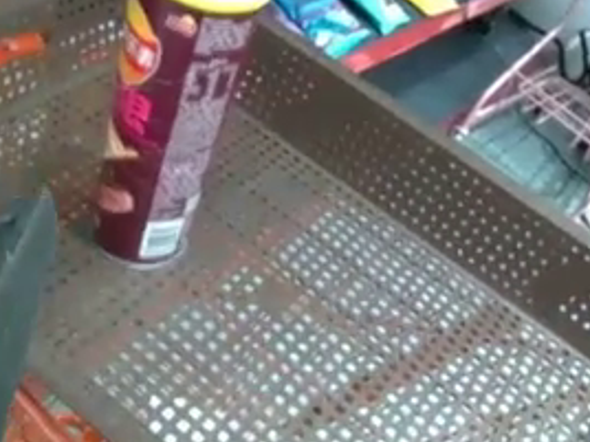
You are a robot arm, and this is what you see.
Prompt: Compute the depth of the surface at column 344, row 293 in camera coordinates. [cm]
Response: 52.8 cm

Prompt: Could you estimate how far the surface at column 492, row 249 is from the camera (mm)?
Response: 569 mm

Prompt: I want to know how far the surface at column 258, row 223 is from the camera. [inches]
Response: 21.3 in

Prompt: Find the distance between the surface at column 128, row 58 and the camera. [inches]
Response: 14.4 in

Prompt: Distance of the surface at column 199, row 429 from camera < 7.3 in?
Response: Nope

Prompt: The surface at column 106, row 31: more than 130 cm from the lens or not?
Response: Nope

